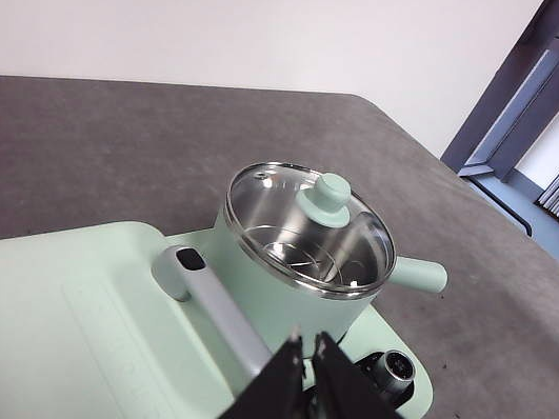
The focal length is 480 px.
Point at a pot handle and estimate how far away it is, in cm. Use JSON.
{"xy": [421, 275], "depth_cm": 47.1}
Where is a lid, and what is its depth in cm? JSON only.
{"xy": [299, 220], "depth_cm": 39.8}
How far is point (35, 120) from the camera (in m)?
0.582
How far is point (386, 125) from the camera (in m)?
1.079
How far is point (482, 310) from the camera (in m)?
0.685
